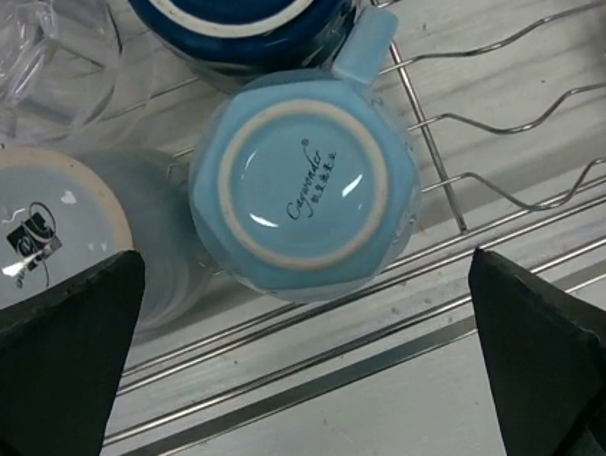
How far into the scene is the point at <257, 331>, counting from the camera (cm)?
29.9
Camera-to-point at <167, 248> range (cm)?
20.9
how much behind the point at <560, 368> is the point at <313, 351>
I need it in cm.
20.4
